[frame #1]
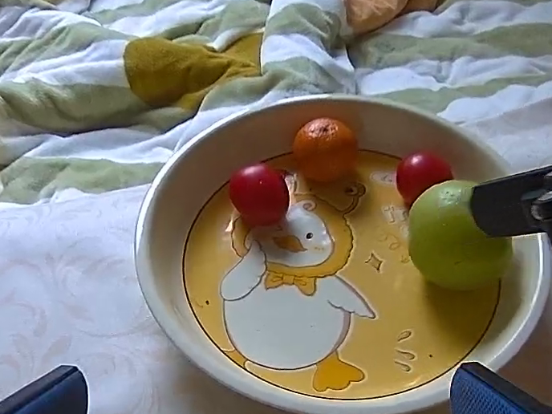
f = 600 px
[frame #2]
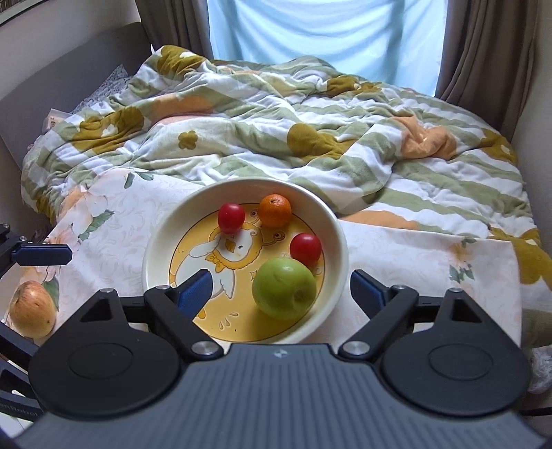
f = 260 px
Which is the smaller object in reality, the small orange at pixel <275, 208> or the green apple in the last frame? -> The small orange
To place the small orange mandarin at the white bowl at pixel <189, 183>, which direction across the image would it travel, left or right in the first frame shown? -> Left
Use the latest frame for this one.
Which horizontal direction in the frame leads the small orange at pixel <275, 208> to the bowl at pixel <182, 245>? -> Left
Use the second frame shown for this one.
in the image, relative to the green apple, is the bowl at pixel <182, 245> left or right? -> Left
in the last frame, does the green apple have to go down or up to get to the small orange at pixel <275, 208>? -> Up
